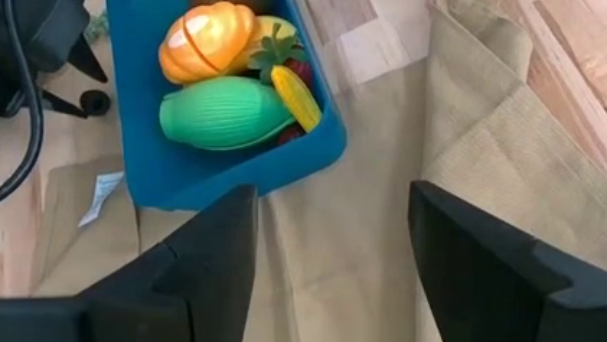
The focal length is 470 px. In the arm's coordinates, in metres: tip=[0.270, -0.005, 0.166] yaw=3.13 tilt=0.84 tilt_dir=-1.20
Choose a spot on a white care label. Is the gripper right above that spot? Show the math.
White care label: at (107, 179)
Going straight down, the gripper lands at: (436, 270)
Offset right in the image ≈ -0.236 m
Offset up in the image ≈ 0.073 m
Image right, in the arm's axes = (cos(yaw), sin(yaw)) = (cos(3.13), sin(3.13)) = (-1.000, 0.012)
Image up, in the arm's axes = (-sin(yaw), cos(yaw)) = (-0.012, -1.000)
Move = offset right × image right + offset up × image up = -0.236 × (-1.000, 0.012) + 0.073 × (-0.012, -1.000) = (0.235, -0.076) m
Goal = tip + move = (0.270, -0.005) + (0.235, -0.076) = (0.505, -0.081) m
Distance to move = √(0.235² + (-0.076)²) = 0.247 m
Lined up (within 0.02 m)? 0.247 ≥ 0.02, so no
